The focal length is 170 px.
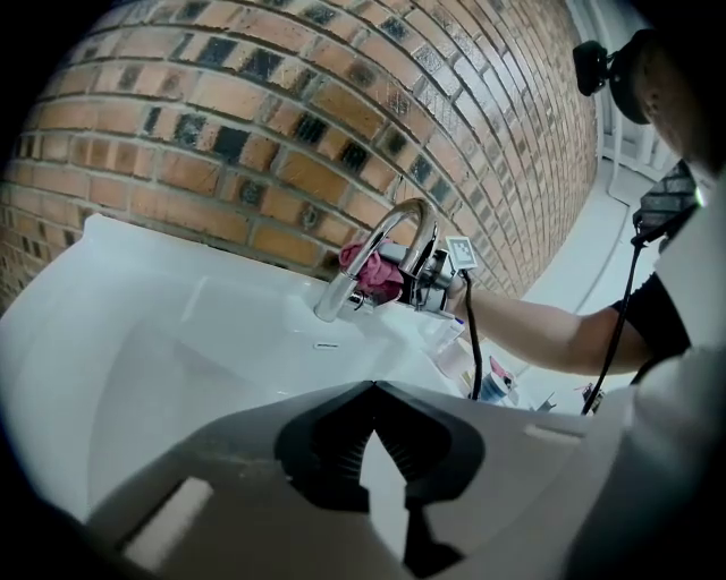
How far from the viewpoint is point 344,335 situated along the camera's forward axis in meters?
0.341

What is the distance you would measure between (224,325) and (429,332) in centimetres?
54.8

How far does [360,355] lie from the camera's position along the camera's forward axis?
346 mm

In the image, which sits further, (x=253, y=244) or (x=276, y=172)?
(x=253, y=244)

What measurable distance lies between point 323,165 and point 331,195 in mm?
49

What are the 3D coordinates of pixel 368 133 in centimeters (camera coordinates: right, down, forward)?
(0.4, -25.4, 21.3)

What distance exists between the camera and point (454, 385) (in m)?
0.402

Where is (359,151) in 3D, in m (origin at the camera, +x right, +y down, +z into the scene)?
(-0.011, -0.227, 0.228)

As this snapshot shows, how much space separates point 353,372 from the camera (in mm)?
323

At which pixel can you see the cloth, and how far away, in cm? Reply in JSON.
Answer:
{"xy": [371, 272], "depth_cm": 28.5}

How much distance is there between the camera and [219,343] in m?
0.199

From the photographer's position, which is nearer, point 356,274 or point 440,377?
point 356,274

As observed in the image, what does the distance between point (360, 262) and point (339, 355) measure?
0.181 m

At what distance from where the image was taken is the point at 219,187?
0.187 meters

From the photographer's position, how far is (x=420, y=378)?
0.409 m

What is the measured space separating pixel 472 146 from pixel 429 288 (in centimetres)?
33.3

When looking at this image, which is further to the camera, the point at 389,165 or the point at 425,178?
the point at 425,178

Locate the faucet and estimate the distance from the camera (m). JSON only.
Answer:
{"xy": [424, 229], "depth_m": 0.151}

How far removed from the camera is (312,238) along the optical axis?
297 millimetres
